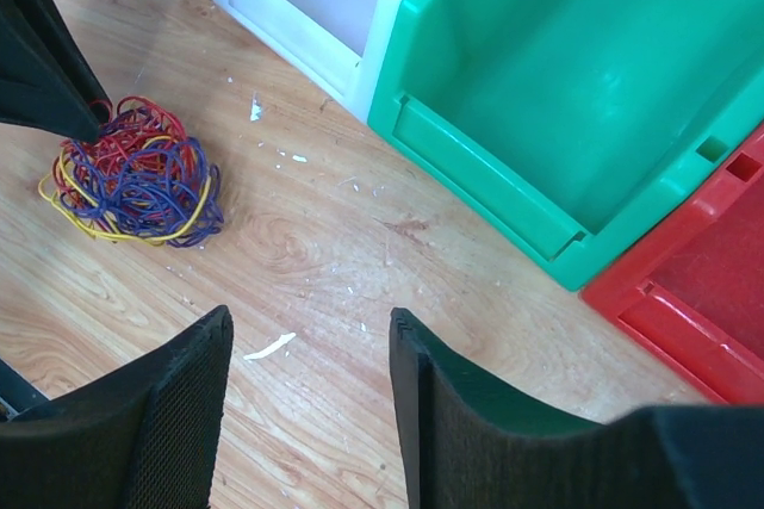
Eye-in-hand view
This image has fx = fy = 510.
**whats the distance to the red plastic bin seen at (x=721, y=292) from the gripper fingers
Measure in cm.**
The fingertips are 18.3 cm from the red plastic bin seen at (x=721, y=292).

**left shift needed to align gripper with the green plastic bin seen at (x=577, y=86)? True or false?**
false

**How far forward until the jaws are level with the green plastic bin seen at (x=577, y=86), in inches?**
5.4 in forward.

